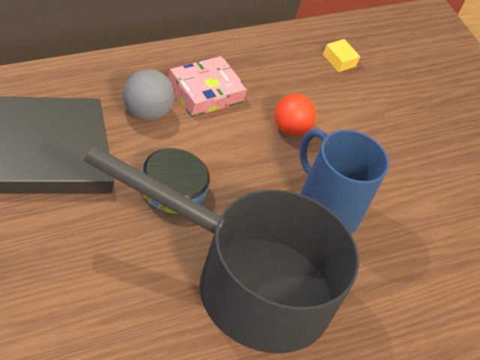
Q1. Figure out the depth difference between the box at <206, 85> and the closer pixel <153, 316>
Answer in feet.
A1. 0.8 feet

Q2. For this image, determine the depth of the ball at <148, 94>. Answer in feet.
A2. 4.8 feet

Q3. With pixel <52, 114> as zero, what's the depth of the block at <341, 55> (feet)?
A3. 0.7 feet

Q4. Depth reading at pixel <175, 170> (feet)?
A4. 4.6 feet

